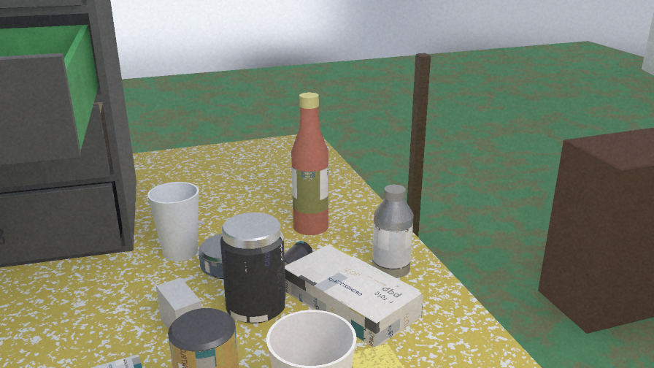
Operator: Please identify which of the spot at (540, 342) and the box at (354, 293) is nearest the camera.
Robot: the box at (354, 293)
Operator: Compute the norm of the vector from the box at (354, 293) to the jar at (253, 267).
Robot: 0.137 metres
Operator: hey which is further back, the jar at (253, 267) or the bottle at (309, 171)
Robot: the bottle
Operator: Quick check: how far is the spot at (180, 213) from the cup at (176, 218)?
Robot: 0.010 metres
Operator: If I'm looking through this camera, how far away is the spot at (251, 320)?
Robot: 0.801 metres
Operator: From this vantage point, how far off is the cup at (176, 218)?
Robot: 0.910 metres
